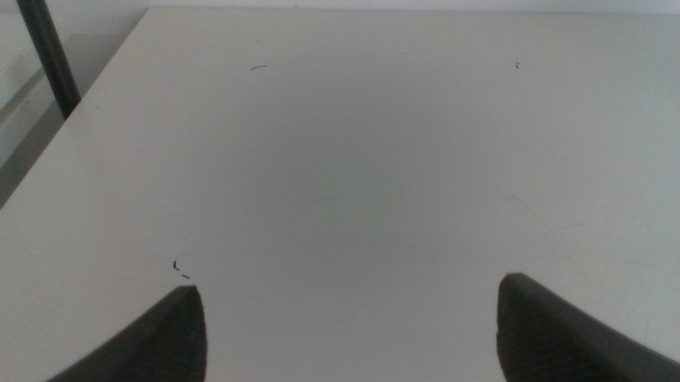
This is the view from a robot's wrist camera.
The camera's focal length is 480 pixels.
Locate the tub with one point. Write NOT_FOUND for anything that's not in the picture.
NOT_FOUND

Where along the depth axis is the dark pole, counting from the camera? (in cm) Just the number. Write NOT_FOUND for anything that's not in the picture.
38.6

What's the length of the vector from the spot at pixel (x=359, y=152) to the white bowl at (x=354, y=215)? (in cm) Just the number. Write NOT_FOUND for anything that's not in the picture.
NOT_FOUND

